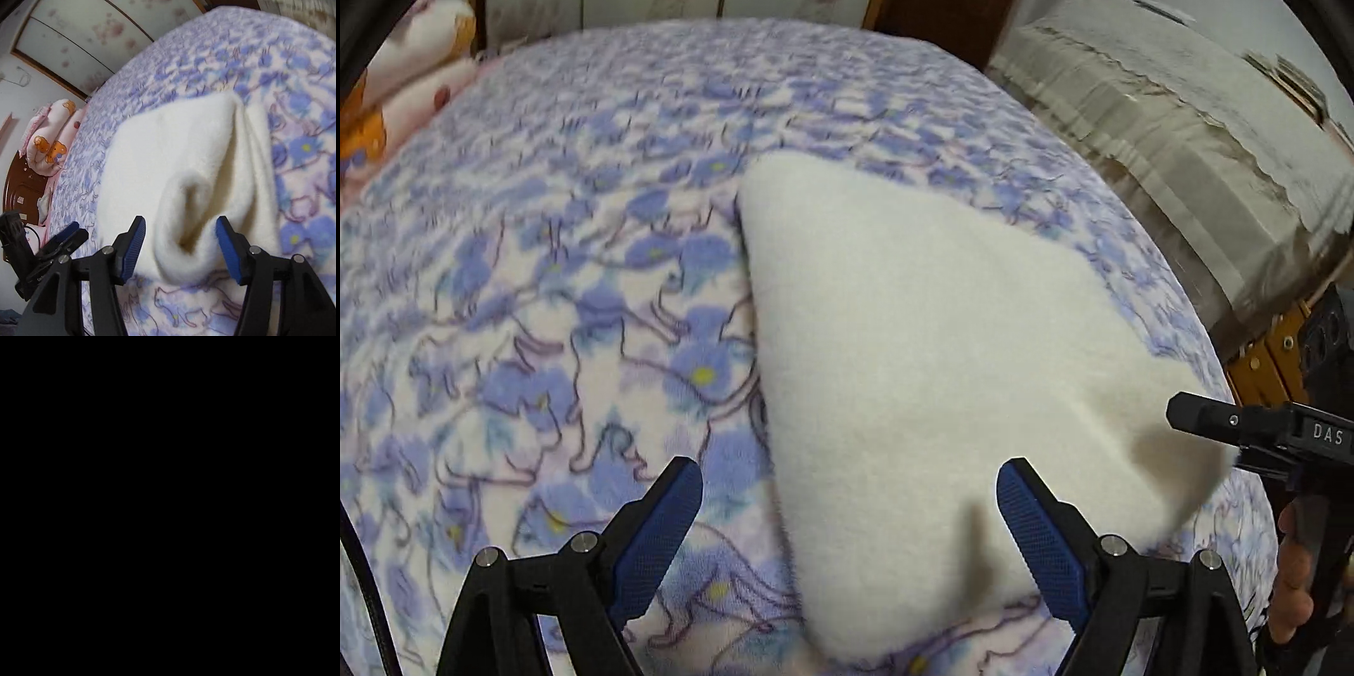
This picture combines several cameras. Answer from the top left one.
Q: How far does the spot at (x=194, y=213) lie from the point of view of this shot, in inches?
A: That's 5.9in.
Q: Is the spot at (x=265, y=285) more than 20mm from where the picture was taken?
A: Yes
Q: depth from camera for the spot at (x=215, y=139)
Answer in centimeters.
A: The camera is 16.9cm from the spot at (x=215, y=139).
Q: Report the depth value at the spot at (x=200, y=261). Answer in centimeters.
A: It's about 13.5cm away.
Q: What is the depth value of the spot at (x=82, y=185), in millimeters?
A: Its depth is about 569mm.
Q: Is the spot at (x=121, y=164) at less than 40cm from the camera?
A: Yes
